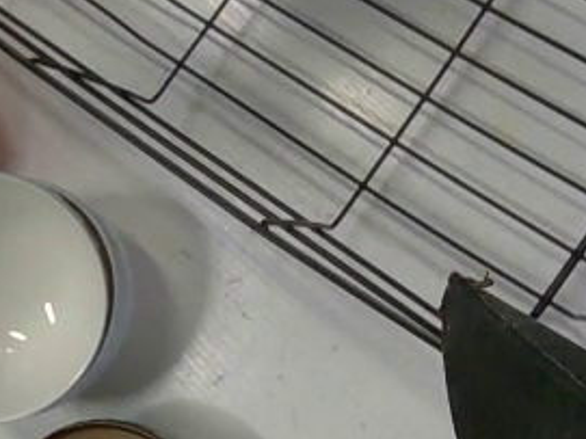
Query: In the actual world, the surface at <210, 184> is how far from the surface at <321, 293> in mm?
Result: 82
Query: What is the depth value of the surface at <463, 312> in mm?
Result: 139
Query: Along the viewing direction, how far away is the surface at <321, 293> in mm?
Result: 440
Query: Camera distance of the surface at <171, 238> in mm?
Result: 459
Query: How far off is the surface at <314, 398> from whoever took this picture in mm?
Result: 436
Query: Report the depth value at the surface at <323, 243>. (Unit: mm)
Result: 441
